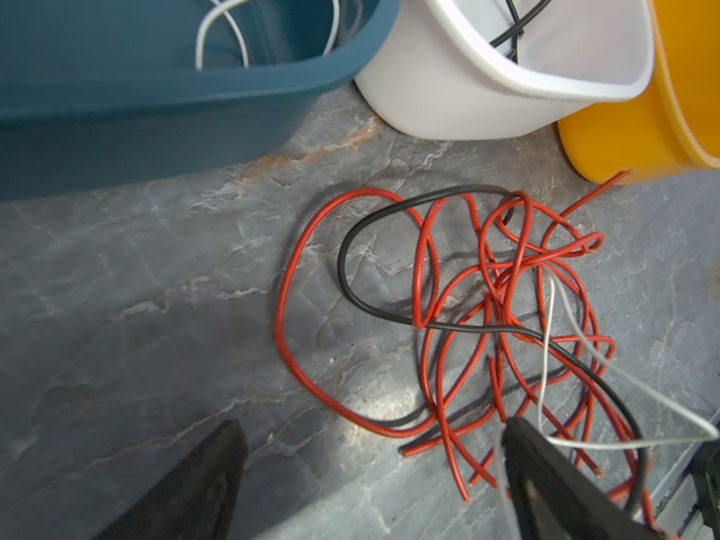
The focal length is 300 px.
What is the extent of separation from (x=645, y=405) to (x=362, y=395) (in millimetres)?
249

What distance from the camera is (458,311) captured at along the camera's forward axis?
0.16 m

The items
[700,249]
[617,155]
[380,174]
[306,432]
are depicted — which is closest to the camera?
[306,432]

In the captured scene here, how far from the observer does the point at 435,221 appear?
161 mm

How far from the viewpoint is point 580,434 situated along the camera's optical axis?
19.4 cm

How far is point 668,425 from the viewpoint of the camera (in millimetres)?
245

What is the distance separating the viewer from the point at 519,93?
109 millimetres

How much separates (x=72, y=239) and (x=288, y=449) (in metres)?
0.10

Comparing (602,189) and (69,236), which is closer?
(69,236)

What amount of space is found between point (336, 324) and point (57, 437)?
0.298 ft

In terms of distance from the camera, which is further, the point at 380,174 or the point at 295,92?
the point at 380,174

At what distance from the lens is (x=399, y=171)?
15.5 cm

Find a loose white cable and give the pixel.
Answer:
(546,356)

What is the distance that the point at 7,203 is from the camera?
0.09m

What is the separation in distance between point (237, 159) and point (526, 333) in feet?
0.49

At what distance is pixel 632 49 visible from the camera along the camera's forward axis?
0.506 feet

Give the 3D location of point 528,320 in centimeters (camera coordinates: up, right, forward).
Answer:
(-2.9, 10.5, 18.5)

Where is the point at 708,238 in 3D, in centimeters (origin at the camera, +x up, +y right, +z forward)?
(3.4, 39.8, 33.3)
